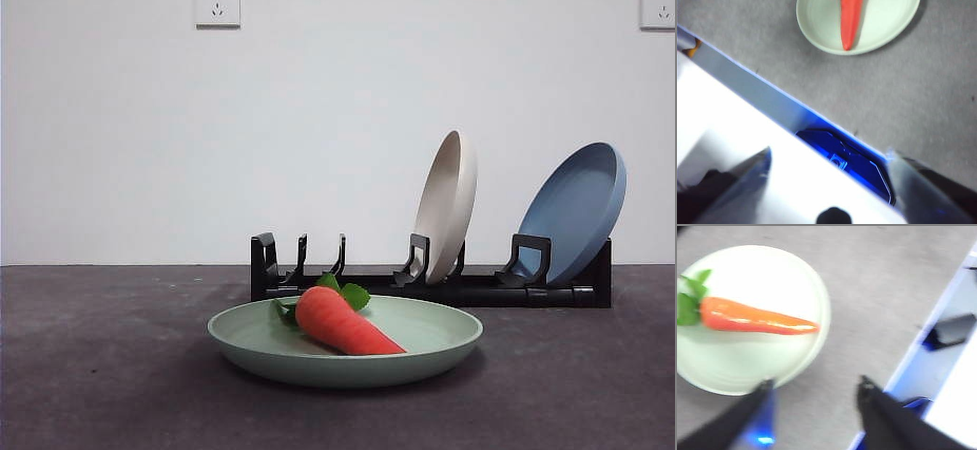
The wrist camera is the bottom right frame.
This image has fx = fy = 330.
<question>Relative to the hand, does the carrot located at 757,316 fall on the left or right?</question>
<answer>left</answer>
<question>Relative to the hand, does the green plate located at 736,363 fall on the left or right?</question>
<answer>left</answer>
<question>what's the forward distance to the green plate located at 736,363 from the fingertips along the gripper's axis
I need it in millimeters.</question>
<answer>~248 millimeters</answer>
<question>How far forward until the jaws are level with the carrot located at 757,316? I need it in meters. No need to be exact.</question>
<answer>~0.27 meters</answer>
